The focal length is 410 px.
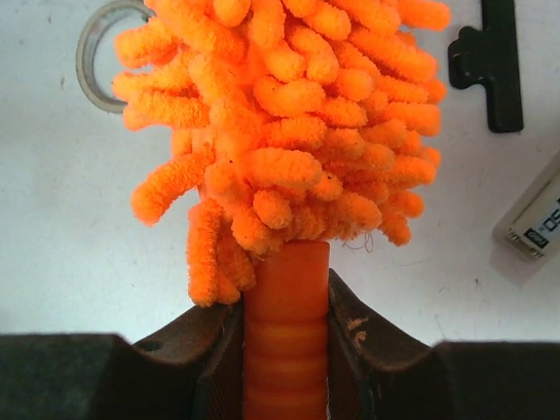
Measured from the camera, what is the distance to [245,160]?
0.322ft

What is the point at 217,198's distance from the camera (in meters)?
0.101

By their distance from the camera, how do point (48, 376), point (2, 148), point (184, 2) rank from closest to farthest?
1. point (48, 376)
2. point (184, 2)
3. point (2, 148)

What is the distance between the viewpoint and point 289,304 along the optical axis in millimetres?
109

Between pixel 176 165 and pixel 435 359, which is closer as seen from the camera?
pixel 435 359

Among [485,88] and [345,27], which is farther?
[485,88]

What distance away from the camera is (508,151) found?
26.8cm

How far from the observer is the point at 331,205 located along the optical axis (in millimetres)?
107

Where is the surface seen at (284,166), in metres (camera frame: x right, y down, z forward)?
(0.001, -0.010, 0.093)

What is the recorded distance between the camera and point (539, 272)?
0.255 meters

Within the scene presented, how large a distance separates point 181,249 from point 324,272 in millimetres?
227

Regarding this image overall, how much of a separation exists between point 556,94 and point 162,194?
0.278m

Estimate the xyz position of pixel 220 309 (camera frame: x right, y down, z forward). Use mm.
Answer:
(-15, 25, 101)

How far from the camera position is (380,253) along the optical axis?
283 millimetres

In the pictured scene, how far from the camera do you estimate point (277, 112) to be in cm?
9.9

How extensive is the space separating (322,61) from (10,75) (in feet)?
1.300

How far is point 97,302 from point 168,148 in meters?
0.140

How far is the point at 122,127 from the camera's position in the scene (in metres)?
0.348

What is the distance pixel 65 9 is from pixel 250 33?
0.363 meters

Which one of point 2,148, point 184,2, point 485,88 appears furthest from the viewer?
point 2,148

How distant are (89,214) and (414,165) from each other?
30.8 centimetres

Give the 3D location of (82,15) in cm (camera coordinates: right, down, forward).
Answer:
(-17.5, -17.2, 37.1)

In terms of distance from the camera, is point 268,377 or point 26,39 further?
point 26,39
